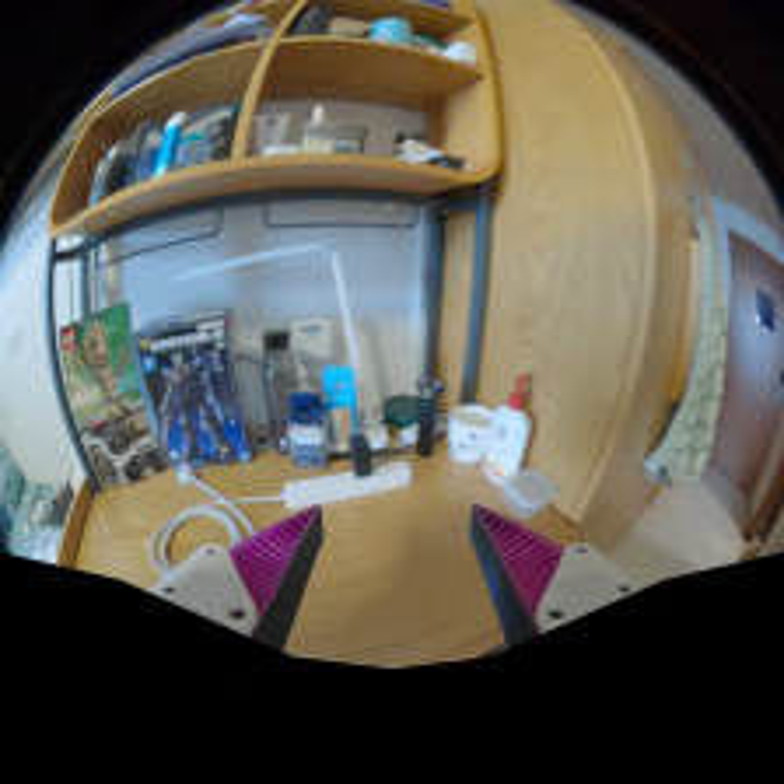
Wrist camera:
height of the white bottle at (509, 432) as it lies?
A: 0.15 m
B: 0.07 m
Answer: A
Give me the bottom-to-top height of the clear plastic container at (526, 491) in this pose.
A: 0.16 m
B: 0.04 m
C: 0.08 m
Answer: B
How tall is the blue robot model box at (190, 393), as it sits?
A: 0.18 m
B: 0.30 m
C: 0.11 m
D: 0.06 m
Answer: B
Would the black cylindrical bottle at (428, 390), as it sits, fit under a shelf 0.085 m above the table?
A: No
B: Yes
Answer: A
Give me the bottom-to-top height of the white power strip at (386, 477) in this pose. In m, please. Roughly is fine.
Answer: 0.03 m
